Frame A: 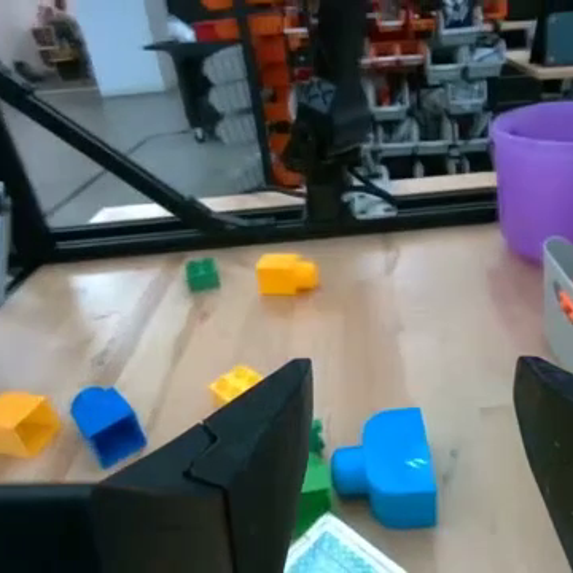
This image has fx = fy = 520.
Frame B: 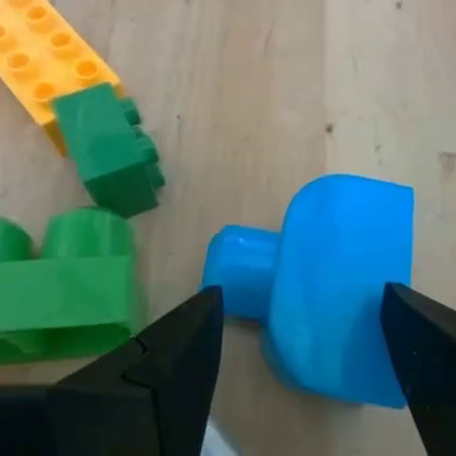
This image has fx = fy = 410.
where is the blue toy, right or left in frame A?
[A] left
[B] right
B

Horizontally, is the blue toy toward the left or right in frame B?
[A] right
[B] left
A

